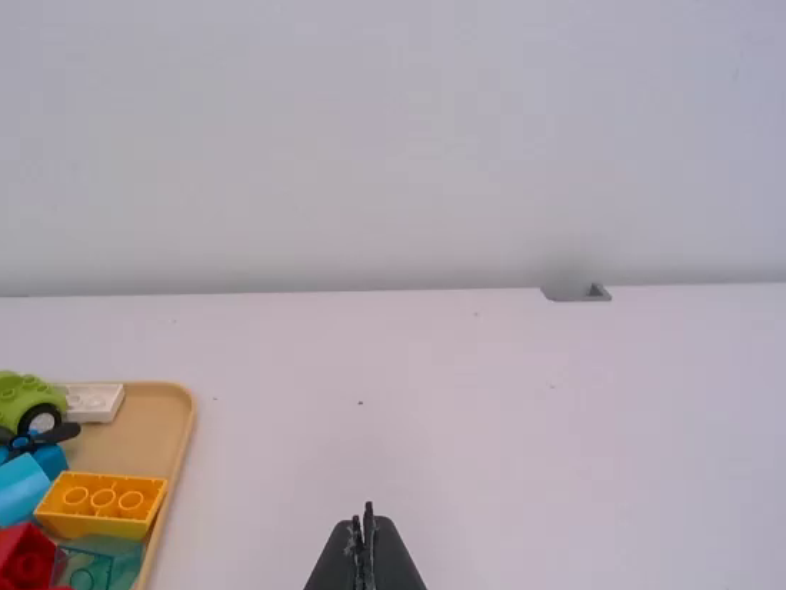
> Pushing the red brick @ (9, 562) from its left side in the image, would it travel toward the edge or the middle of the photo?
the middle
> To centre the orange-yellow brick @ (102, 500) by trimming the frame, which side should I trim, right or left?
right
